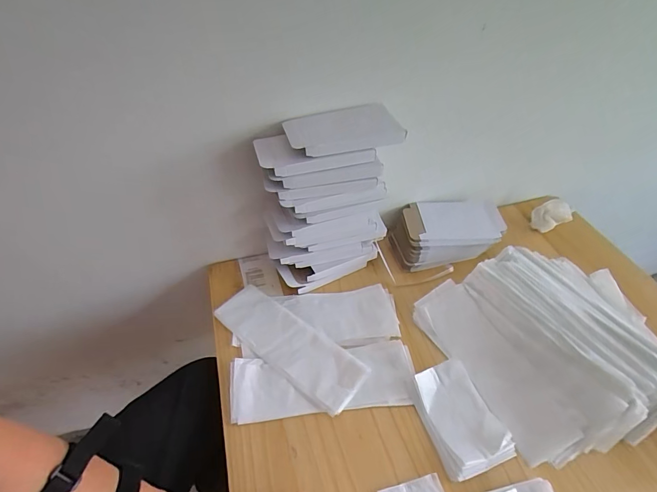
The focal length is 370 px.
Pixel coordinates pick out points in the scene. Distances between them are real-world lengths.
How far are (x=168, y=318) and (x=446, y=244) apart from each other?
1.851 ft

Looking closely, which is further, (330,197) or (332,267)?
(332,267)

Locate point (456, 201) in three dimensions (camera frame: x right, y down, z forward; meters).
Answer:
(0.246, -0.087, 0.709)

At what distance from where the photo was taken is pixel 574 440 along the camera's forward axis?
447 millimetres

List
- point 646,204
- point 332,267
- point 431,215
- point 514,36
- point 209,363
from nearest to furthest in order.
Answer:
point 514,36
point 209,363
point 332,267
point 431,215
point 646,204

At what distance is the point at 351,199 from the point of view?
530 mm

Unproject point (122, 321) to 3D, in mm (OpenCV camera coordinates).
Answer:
(-410, 151, 736)

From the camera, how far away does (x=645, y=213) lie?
904 mm

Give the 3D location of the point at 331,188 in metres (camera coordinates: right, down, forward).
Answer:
(0.004, -0.079, 0.505)

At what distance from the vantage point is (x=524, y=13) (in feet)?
1.41

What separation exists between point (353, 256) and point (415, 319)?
14.5cm

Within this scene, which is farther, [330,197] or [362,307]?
[362,307]

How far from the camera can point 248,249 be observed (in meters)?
0.67

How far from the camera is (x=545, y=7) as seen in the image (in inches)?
17.15

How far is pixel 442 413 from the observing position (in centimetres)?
48.5

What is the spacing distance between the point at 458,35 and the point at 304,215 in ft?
0.94

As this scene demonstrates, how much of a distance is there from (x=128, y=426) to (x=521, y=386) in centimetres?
53.5

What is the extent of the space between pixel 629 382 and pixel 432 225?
0.39 meters

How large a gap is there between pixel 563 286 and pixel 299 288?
1.342 ft

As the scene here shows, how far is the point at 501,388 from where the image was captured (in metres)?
0.51

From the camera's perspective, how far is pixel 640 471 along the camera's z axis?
43.6cm

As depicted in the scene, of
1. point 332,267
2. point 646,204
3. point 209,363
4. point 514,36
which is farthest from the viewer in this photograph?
point 646,204

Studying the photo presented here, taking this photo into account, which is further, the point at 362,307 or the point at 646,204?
the point at 646,204
